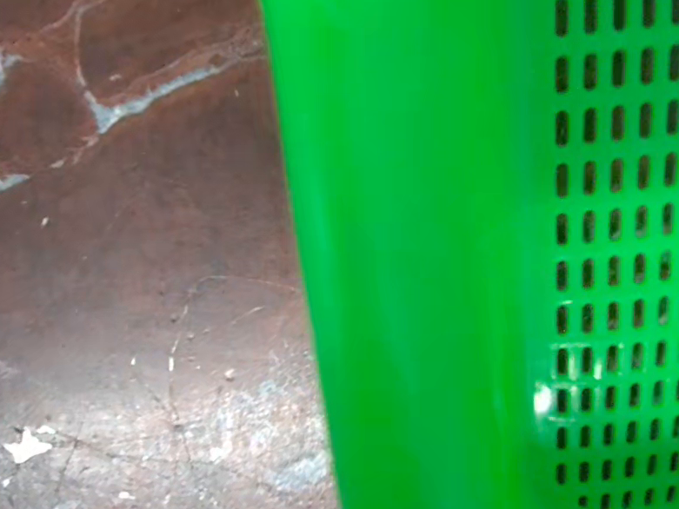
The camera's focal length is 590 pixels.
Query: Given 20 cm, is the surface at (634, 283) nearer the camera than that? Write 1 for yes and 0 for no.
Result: 1
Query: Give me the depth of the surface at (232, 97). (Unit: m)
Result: 0.143
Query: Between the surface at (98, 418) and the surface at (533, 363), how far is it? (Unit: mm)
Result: 120
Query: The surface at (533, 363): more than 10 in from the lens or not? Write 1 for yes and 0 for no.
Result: 0
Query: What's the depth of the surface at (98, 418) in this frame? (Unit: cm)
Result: 17.1
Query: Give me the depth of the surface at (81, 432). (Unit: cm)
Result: 17.2
